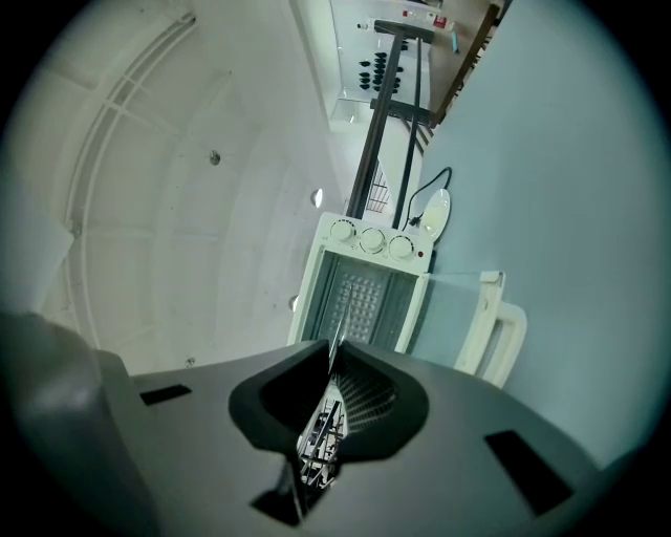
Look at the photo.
1. Is the distance from the camera to the spot at (424, 209) greater than the distance to the spot at (351, 235)? (Y/N)
Y
2. Is the distance from the camera to the spot at (193, 303) greater than the distance to the spot at (223, 142)? (Y/N)
Y
3. Is the distance from the camera to the spot at (239, 146) greater than the distance to the spot at (441, 227)? (Y/N)
Y
4. Could you estimate how far the spot at (254, 276) is from the camera, in feet? Number only.
12.6
5. How distant is the spot at (441, 227) from the spot at (351, 235), in feet? Number only.
0.7
